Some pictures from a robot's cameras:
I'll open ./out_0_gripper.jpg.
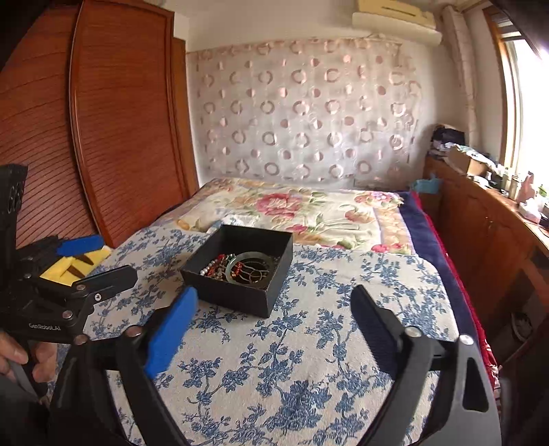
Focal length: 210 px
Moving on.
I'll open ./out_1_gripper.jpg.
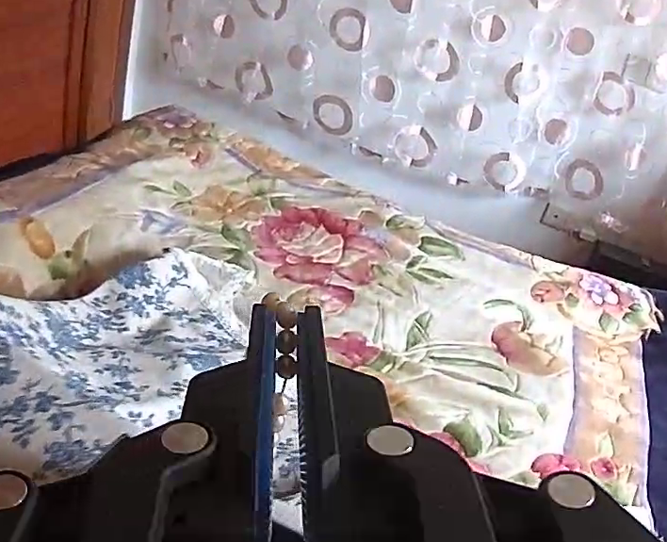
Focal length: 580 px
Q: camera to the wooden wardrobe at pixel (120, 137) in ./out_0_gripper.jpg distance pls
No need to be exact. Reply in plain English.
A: Looks like 0.8 meters.
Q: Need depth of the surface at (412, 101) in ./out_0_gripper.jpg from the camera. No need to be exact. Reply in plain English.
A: It's about 1.4 meters away.
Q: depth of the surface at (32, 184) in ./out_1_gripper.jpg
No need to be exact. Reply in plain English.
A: That's 1.0 meters.
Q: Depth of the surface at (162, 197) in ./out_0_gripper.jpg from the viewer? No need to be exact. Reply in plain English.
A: Roughly 1.2 meters.
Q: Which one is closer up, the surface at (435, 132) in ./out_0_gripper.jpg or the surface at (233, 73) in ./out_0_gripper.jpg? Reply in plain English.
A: That's the surface at (435, 132) in ./out_0_gripper.jpg.
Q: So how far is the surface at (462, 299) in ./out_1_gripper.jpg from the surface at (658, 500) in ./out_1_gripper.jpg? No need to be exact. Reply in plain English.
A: Just about 0.6 meters.
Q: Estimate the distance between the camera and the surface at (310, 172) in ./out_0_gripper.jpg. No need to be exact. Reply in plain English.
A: Approximately 2.1 meters.
